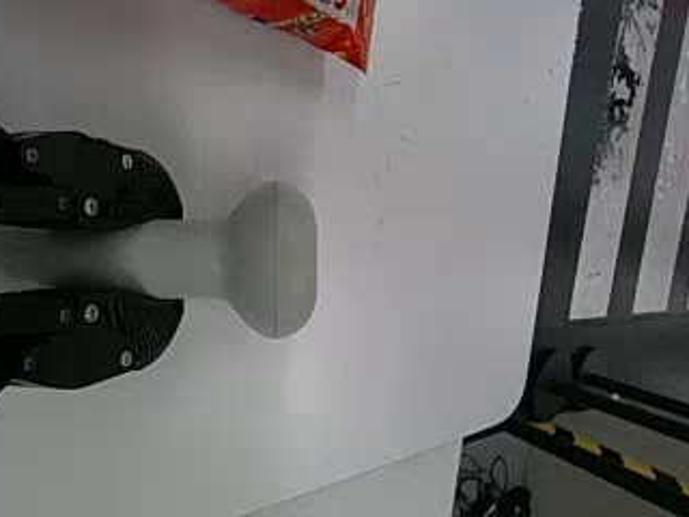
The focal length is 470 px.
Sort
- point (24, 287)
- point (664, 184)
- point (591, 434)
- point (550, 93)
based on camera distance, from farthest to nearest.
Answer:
point (664, 184), point (591, 434), point (550, 93), point (24, 287)

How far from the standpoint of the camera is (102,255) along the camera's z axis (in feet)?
0.629

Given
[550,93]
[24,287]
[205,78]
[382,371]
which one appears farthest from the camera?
[550,93]

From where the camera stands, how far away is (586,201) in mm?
2105

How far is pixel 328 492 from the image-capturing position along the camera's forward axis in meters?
0.358

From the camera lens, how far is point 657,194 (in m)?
2.605

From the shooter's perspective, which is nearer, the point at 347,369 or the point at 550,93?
the point at 347,369

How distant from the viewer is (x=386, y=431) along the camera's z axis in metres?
0.344

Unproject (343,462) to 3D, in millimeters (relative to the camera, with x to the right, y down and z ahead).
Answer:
(-1, 140, 321)

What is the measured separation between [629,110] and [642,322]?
1.258 meters

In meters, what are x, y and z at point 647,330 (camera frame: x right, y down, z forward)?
(1.812, 0.433, 2.842)

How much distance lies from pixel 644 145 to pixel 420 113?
2589 mm

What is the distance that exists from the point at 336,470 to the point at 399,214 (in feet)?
0.591

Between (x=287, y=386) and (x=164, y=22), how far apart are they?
20.5 cm

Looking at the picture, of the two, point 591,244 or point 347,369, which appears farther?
point 591,244

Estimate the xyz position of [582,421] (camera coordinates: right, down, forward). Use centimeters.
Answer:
(107.6, 73.7, 214.2)

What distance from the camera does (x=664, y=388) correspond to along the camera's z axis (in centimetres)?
321.3

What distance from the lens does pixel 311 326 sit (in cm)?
28.6

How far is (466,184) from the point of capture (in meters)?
0.359

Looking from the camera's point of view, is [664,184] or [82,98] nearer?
[82,98]

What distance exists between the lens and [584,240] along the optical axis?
7.033 feet

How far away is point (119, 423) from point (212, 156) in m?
0.139

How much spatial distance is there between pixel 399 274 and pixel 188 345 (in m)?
0.152
